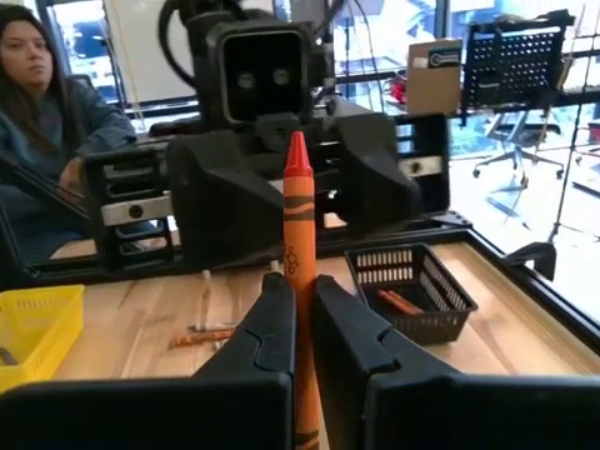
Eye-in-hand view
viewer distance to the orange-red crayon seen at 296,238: 103 mm.
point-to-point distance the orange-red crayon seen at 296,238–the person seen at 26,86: 1433 mm.
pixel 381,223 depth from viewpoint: 153 mm.
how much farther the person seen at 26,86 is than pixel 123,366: 736 mm.
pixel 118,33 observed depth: 2707 mm.
